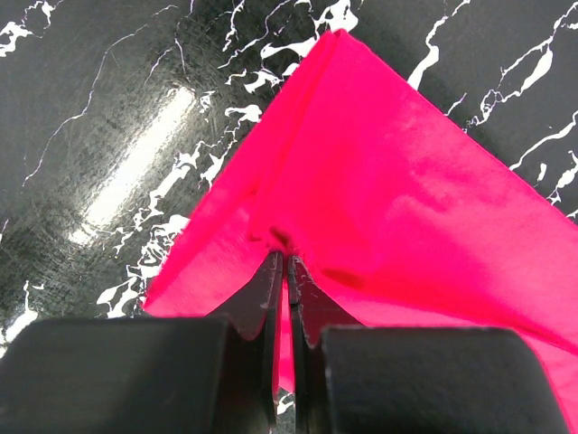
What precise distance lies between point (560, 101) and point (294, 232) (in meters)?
0.188

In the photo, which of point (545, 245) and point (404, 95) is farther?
point (545, 245)

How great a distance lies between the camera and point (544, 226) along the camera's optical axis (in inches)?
8.85

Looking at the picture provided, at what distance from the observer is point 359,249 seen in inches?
8.17

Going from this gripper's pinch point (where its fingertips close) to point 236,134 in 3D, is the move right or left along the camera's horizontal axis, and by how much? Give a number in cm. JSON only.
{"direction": "left", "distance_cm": 2.9}

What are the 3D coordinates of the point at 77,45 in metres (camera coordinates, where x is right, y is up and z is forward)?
(-0.112, 0.092, 0.183)

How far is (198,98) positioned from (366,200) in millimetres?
111

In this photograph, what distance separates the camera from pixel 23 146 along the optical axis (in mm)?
193

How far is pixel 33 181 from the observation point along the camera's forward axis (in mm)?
198

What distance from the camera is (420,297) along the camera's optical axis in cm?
22.7

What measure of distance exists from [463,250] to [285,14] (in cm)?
17.5

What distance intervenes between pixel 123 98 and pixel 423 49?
17.2 cm

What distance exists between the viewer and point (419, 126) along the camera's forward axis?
198 millimetres

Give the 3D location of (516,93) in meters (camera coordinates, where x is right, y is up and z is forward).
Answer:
(0.139, 0.078, 0.215)

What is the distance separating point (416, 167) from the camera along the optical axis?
20.5 centimetres

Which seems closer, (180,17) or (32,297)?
(180,17)

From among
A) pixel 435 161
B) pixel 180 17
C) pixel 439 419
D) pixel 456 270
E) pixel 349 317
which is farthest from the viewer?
pixel 456 270

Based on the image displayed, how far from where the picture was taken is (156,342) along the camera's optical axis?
0.037 metres

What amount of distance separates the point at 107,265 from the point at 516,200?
0.257 meters

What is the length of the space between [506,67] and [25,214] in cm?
29.8

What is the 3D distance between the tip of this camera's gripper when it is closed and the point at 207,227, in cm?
7.6

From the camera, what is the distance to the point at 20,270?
0.210m

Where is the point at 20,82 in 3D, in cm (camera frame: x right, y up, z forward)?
(-14.3, 7.3, 18.4)

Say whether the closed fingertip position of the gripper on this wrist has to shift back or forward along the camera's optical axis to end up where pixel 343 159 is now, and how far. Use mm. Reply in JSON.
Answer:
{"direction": "forward", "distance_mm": 44}

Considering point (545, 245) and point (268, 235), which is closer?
point (268, 235)

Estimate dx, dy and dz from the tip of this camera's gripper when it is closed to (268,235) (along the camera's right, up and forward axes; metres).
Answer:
(-0.010, 0.011, 0.047)

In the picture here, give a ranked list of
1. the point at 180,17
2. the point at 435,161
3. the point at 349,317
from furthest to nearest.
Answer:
the point at 435,161 → the point at 180,17 → the point at 349,317
